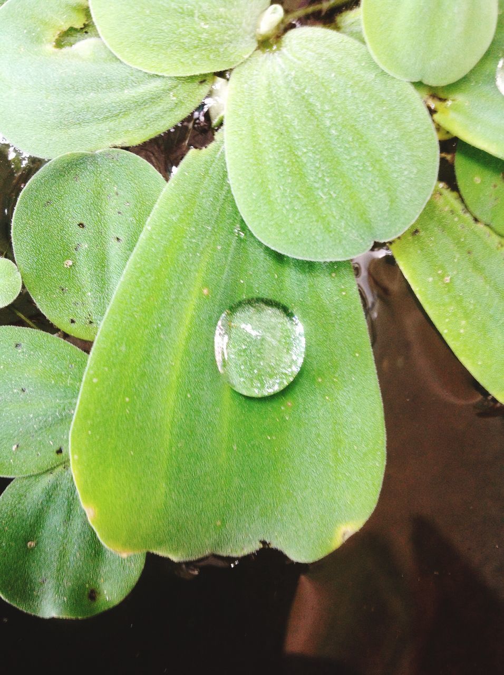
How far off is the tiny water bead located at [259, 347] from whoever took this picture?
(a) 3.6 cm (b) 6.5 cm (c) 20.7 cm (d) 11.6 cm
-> (b) 6.5 cm
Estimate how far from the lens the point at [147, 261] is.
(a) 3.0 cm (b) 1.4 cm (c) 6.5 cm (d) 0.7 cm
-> (c) 6.5 cm
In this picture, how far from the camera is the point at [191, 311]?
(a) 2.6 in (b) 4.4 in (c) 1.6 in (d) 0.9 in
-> (a) 2.6 in
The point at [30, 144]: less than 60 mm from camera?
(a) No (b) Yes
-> (a) No
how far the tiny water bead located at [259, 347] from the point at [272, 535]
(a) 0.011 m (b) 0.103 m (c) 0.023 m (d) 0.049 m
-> (c) 0.023 m
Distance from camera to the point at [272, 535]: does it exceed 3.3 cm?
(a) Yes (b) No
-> (a) Yes
